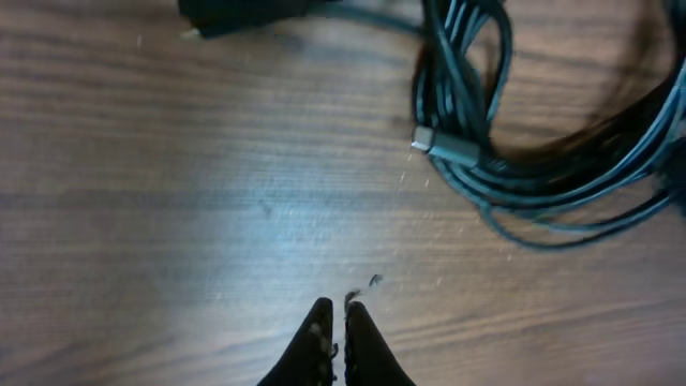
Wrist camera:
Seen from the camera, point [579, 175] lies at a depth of 16.8 cm.
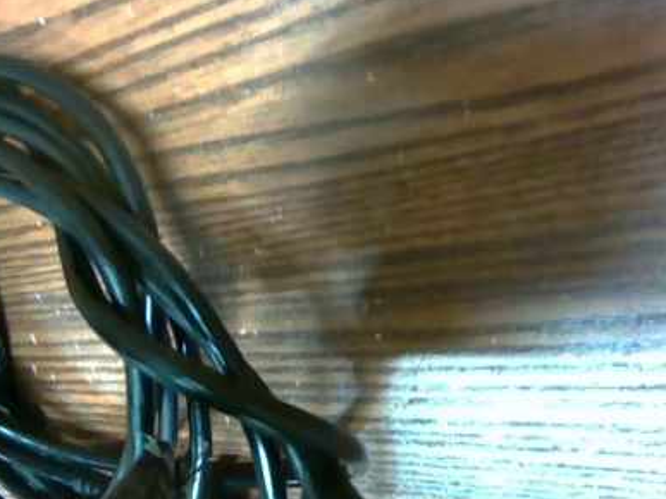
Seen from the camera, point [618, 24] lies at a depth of 8.1 cm.
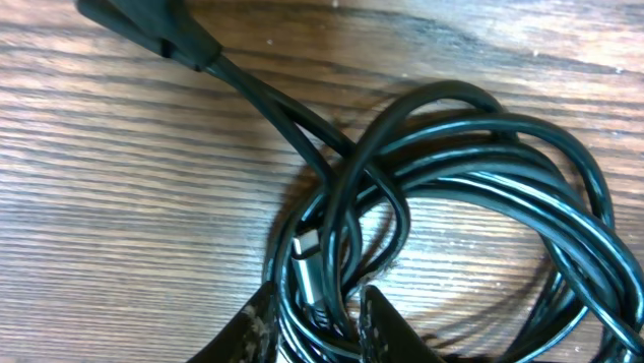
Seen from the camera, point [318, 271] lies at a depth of 10.9 cm.
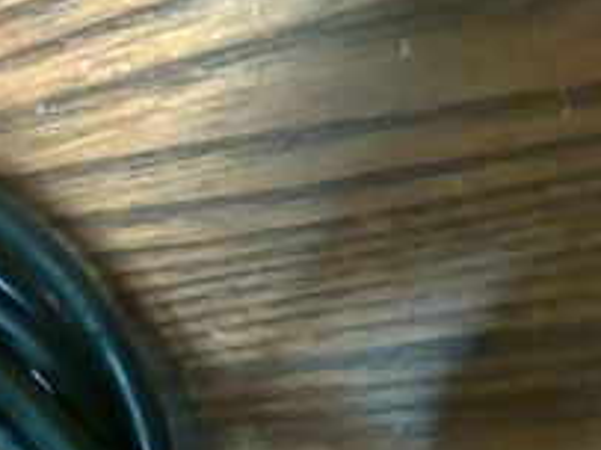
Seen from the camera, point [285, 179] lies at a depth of 10.4 cm.
